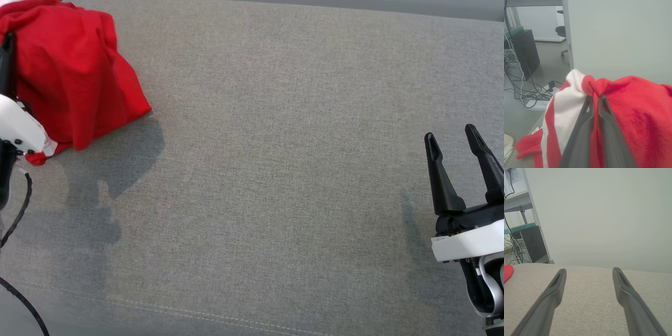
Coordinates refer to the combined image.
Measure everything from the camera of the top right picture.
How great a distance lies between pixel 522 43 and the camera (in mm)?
1309

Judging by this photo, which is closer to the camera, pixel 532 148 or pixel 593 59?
pixel 532 148

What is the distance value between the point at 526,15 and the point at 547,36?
598 millimetres

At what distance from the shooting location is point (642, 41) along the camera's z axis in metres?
0.570

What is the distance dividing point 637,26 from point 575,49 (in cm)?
35.8

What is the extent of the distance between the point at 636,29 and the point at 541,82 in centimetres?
125.9

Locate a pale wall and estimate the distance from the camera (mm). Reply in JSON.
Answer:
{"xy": [647, 35], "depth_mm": 551}

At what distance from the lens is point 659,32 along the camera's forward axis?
1.738 feet

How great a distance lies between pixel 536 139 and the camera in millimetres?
316

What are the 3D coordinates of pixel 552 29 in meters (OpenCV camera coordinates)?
(-0.853, -1.315, 2.902)

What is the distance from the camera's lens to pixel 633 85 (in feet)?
0.361

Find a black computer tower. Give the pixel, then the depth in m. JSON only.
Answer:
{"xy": [526, 50], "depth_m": 1.426}

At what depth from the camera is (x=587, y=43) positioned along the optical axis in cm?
65.0

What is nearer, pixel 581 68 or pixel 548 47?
pixel 581 68

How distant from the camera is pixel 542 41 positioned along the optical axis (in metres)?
3.100

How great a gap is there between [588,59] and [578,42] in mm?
111

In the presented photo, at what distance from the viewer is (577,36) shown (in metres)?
0.645

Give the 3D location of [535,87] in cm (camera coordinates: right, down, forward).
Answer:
(-53.9, 4.1, 121.4)

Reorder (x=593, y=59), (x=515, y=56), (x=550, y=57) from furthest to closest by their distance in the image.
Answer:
(x=550, y=57) > (x=515, y=56) > (x=593, y=59)
